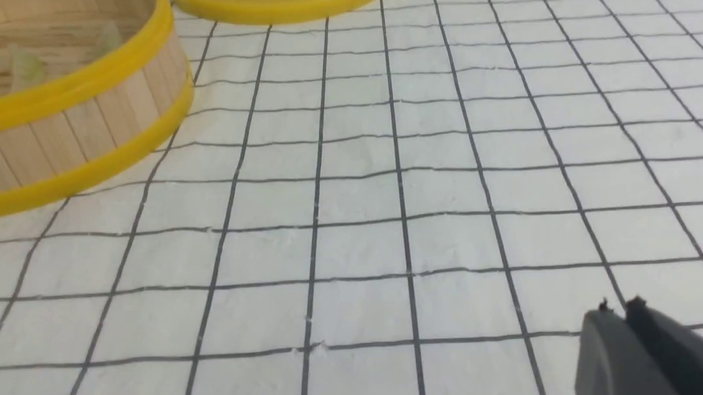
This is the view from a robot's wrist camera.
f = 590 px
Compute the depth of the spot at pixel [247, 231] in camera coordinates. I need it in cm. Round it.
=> 32 cm
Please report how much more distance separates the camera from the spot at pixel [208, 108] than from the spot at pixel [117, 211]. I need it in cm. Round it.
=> 8 cm
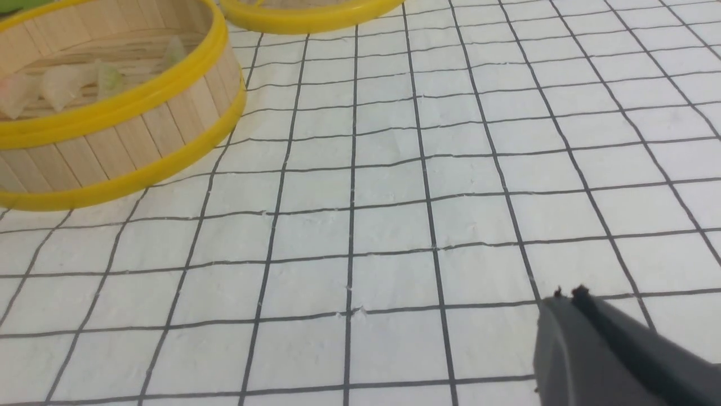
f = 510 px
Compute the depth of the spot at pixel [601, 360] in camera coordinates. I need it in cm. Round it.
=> 9 cm
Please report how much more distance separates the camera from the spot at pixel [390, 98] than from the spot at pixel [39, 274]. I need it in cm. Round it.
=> 10 cm
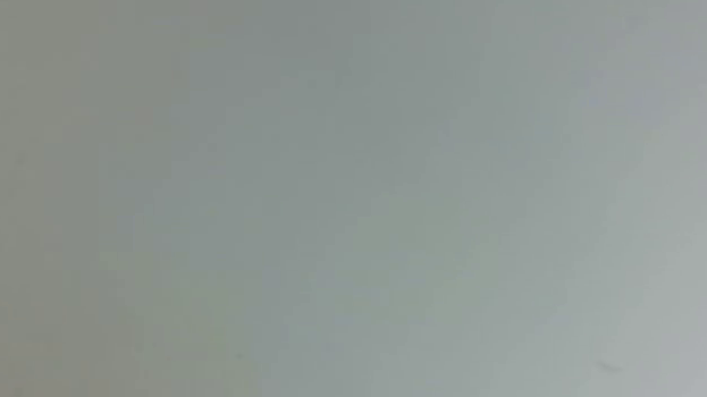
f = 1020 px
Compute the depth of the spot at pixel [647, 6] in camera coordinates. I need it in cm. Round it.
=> 66 cm
